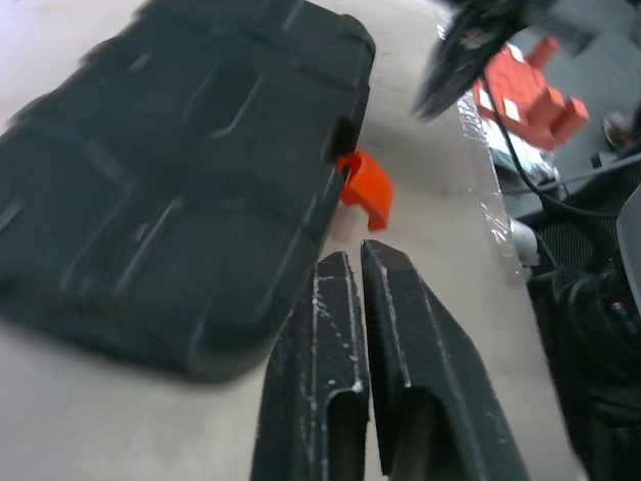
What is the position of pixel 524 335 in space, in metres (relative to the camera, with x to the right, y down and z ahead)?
(0.119, 0.056, 0.234)

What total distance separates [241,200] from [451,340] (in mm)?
116

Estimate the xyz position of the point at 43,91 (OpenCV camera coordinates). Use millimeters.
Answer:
(-126, -68, 181)

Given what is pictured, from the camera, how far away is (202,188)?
0.16 meters

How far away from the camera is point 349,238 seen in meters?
0.21

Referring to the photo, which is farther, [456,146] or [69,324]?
[456,146]

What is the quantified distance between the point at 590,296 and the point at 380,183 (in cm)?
20.5

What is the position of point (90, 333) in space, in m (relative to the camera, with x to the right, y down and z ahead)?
(-0.081, 0.033, 0.141)

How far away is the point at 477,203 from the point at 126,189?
220 millimetres

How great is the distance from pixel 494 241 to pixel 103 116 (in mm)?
233

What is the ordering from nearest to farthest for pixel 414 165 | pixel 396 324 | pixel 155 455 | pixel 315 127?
pixel 396 324 < pixel 155 455 < pixel 315 127 < pixel 414 165

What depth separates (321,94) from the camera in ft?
0.72

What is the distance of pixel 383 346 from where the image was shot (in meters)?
0.06

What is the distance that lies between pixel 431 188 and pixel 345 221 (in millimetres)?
83

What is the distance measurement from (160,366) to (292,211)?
78mm

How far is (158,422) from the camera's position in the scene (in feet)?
0.46

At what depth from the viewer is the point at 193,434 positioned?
0.14 m

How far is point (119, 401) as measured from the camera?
0.14 meters

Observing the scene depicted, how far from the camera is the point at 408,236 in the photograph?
0.23 meters

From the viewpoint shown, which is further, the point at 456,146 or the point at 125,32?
the point at 456,146

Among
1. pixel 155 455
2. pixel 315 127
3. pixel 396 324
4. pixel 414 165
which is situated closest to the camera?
pixel 396 324

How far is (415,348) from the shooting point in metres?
0.06
